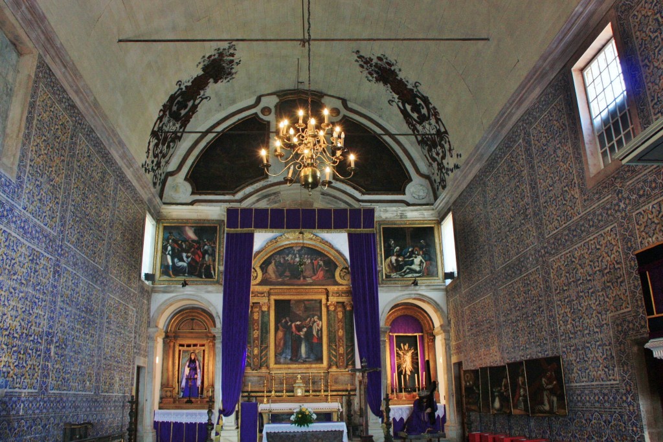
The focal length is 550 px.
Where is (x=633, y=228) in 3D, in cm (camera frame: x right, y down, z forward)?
(382, 9, 698)

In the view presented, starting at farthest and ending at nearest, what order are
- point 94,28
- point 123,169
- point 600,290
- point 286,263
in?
point 286,263 → point 123,169 → point 94,28 → point 600,290

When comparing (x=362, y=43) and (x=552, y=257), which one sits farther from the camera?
(x=362, y=43)

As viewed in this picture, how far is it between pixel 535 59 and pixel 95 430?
34.2ft

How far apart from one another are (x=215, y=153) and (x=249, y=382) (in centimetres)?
698

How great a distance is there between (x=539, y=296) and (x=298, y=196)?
30.4 feet

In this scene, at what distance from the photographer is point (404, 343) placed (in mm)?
18016

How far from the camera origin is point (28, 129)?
8016mm

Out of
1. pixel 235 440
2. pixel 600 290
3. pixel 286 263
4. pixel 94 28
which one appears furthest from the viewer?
pixel 286 263

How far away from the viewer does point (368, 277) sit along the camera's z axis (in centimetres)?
1480

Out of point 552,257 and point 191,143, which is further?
point 191,143

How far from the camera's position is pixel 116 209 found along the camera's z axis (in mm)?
11977

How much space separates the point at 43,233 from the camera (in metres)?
8.51

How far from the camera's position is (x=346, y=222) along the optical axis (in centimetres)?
1508

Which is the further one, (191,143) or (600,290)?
(191,143)

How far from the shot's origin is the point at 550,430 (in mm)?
9188

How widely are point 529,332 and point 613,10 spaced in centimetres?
547

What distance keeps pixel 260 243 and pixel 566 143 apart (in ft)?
36.7

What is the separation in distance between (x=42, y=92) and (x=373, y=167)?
10.1 m

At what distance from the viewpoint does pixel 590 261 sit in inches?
314

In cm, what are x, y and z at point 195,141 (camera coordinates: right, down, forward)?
(-402, -235, 1625)

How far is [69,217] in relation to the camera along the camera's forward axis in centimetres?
945

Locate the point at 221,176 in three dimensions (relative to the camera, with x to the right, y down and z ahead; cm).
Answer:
(-326, -133, 1641)
